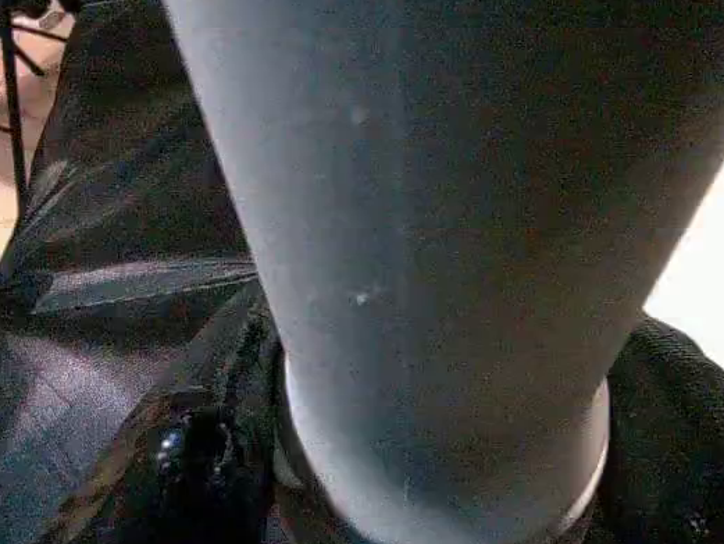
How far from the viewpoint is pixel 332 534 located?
85 mm

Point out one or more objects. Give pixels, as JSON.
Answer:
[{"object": "tube", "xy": [434, 219]}]

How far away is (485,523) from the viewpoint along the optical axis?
77 millimetres

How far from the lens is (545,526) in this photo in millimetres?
78

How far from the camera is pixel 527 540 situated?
0.258 ft
